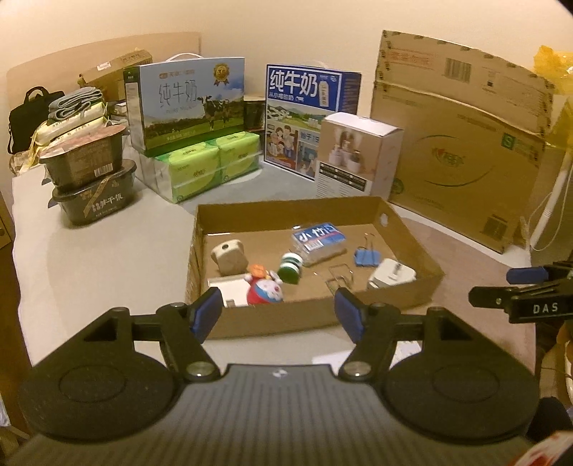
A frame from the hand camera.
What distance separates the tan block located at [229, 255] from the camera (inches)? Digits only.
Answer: 13.9
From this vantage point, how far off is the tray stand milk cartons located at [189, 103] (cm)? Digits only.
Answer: 50.9
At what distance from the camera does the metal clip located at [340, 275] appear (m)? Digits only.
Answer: 0.390
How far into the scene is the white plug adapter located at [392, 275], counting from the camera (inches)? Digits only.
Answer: 13.8
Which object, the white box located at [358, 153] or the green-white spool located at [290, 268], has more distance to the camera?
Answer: white box
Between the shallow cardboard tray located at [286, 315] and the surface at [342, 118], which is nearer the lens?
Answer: shallow cardboard tray located at [286, 315]
